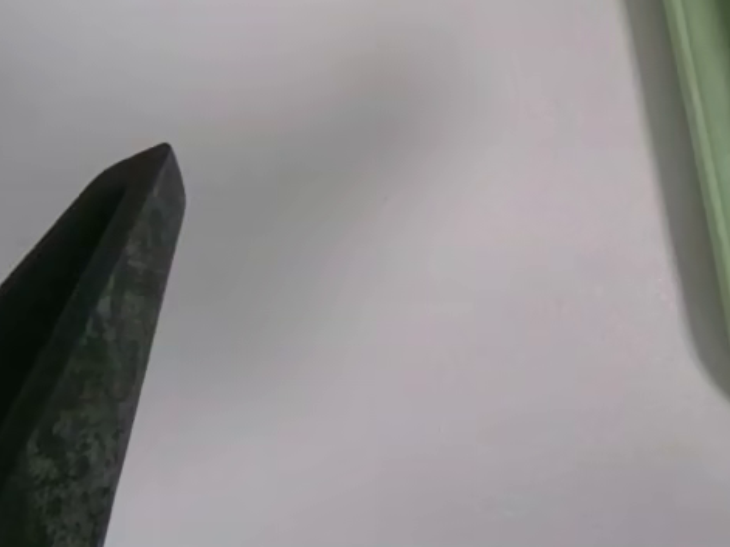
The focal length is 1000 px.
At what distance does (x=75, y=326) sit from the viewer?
0.309 feet

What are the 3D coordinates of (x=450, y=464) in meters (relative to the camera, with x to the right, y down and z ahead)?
(0.021, 0.045, 0.241)

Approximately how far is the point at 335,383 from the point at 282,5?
9.0 centimetres

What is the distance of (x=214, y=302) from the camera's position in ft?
0.791

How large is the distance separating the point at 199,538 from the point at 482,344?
81 millimetres

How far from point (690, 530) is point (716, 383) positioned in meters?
0.036

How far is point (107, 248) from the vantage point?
10.4cm

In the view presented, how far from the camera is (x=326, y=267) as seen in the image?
23.9cm

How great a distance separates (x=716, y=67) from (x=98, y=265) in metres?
0.174

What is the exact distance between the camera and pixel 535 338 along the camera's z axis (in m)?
0.238

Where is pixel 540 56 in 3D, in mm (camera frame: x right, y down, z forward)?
(42, -52, 233)

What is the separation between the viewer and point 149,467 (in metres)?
0.244

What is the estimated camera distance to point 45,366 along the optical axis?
0.089 m

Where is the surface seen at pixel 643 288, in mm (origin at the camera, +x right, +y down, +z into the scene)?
(67, 4, 235)

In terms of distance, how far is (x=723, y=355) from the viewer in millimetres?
236

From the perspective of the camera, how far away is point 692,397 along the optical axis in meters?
0.236

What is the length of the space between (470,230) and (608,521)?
7.8 cm

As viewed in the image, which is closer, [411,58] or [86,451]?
[86,451]

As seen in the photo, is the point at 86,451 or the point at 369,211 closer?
the point at 86,451

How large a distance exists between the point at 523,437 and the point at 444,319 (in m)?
0.034
